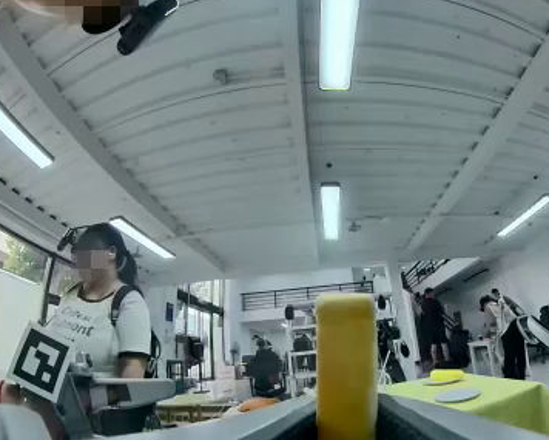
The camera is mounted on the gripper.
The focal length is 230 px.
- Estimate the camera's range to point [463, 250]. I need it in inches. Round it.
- 152in
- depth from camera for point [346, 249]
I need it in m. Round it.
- 4.45m
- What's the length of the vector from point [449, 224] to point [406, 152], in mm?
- 2092mm
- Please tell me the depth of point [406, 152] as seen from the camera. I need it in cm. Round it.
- 234cm
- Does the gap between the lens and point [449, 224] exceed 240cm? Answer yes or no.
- yes
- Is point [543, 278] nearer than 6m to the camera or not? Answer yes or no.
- yes
